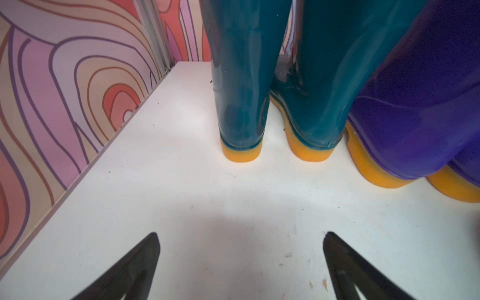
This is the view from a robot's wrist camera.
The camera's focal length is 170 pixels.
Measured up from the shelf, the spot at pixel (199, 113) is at 0.000 meters.
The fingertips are 0.083 meters off the shelf.
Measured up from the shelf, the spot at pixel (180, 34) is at 0.046 meters.
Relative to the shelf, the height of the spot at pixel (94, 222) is 0.000 meters.
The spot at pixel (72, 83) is 0.061 meters above the shelf.
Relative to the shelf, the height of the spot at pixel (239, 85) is 0.110 meters.
